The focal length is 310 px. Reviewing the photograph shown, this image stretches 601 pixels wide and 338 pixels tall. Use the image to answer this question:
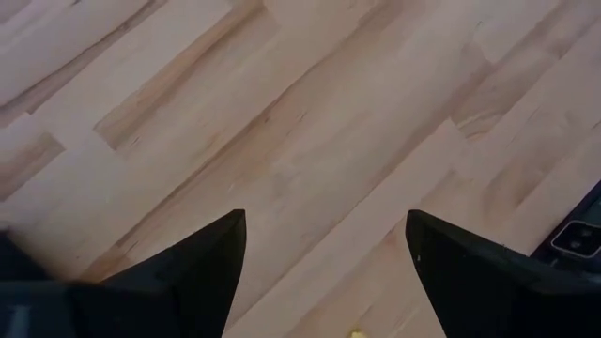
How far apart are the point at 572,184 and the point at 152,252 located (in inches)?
19.11

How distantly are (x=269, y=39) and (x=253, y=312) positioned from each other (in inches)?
10.86

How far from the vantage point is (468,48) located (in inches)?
13.35

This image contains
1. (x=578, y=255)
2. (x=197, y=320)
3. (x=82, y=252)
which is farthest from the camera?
(x=578, y=255)

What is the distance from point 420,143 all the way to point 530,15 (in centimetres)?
20.4

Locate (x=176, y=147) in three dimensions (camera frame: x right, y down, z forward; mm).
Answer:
(-121, -23, 292)

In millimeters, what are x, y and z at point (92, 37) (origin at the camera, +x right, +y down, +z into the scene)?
(-193, -124, 276)

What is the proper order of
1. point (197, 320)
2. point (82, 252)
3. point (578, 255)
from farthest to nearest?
point (578, 255), point (82, 252), point (197, 320)

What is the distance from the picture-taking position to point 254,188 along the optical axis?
306mm

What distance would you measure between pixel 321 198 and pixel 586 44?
1.228 feet

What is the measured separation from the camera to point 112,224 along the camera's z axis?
285mm

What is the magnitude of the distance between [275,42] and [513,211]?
0.33 m

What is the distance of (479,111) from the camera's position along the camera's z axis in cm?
34.4

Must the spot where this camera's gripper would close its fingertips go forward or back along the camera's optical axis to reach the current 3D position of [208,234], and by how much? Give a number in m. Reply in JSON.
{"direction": "back", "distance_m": 0.026}

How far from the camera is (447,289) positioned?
8.2 centimetres

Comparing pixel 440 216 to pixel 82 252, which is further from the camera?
pixel 440 216

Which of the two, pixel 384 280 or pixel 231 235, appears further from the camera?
pixel 384 280

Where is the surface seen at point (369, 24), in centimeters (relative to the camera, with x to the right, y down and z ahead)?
(7.1, -15.5, 31.9)

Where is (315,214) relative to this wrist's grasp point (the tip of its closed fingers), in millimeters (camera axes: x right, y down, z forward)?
(4, 25, 207)

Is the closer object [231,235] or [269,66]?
[231,235]

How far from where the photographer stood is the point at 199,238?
0.08 metres

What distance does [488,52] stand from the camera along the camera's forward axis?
13.53 inches

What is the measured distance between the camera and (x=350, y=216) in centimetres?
32.3

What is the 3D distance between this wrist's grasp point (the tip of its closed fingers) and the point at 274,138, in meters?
0.21

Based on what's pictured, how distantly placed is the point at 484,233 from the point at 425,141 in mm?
130

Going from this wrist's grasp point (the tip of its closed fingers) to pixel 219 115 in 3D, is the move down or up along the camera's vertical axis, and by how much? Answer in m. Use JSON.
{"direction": "up", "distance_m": 0.074}

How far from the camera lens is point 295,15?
1.004 feet
